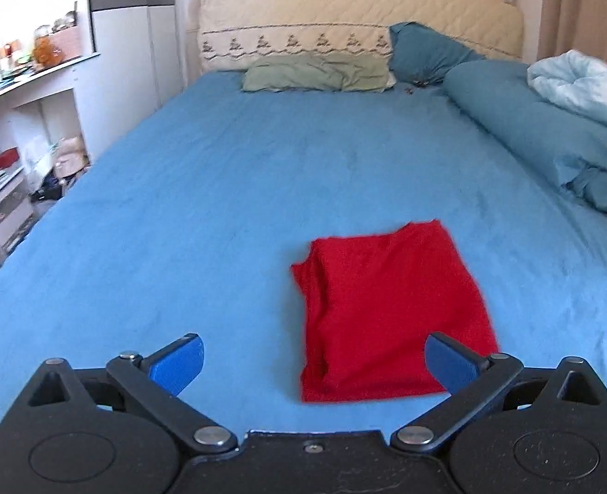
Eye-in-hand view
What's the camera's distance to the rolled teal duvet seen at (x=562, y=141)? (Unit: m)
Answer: Somewhere near 0.621 metres.
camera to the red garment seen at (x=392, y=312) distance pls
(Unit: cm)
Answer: Maybe 41.1 centimetres.
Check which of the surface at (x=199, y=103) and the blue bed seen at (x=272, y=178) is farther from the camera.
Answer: It would be the surface at (x=199, y=103).
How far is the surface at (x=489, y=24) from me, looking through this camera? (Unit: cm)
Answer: Estimated at 139.1 centimetres.
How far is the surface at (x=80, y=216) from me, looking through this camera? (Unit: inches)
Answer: It's about 23.5 inches away.
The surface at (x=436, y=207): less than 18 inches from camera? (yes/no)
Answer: no
